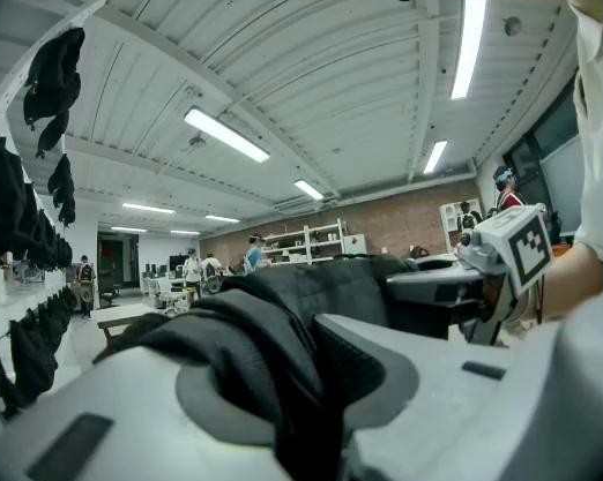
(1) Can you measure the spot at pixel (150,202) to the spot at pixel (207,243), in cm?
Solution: 243.8 cm.
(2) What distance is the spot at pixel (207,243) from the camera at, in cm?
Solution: 574.5 cm.
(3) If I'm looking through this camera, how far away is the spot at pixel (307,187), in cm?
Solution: 344.3 cm.
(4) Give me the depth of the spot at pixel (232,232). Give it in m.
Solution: 5.564 m.
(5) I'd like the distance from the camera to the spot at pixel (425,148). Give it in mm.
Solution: 2795 mm.
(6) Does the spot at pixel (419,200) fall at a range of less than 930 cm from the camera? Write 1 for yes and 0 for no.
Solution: 1
